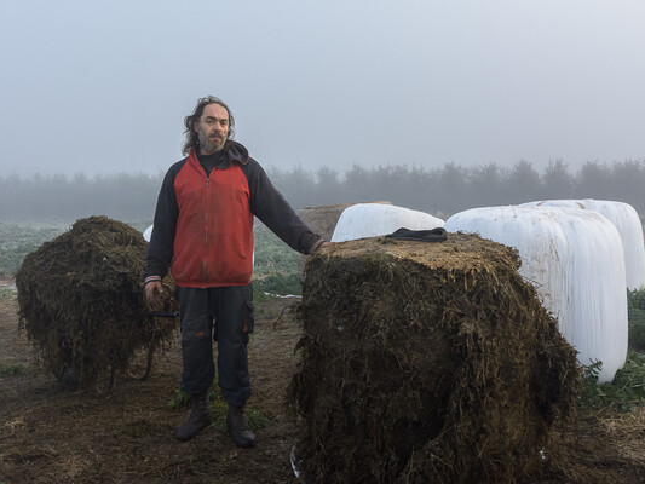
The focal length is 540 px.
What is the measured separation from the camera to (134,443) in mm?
3576

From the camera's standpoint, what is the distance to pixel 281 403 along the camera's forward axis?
428 centimetres

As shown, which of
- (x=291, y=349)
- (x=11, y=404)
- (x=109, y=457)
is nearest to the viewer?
(x=109, y=457)

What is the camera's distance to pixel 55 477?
314cm

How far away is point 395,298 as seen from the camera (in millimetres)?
2439

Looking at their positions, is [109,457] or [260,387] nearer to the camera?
[109,457]

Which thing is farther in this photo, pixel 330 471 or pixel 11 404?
pixel 11 404

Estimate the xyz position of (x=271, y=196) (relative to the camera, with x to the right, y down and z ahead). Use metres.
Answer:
(-0.33, -0.30, 3.56)

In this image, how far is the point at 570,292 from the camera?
4.35 metres

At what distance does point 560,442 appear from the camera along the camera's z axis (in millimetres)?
3304

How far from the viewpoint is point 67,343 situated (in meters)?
4.23

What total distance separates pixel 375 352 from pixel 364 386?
171 mm

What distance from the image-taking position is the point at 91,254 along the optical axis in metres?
4.29

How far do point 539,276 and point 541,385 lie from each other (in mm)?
1605

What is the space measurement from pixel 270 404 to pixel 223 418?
1.57ft

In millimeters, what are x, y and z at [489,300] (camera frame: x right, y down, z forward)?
(785, 276, 2546)

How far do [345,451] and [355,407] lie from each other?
256 millimetres

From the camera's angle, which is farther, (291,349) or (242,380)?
(291,349)

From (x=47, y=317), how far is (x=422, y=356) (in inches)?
126

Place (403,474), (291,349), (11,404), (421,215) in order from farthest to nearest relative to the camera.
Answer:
(421,215) → (291,349) → (11,404) → (403,474)

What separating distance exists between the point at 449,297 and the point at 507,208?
259cm

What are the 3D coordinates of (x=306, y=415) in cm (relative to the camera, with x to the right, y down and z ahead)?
(-8, 90, 280)

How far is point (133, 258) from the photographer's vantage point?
4.31 m
